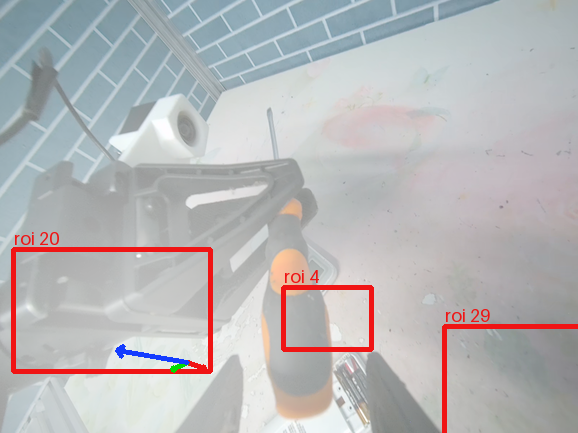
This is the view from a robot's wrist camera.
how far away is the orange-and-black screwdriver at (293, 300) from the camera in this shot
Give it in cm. 9.0
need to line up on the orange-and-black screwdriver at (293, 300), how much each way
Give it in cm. left: 0.2, up: 2.4
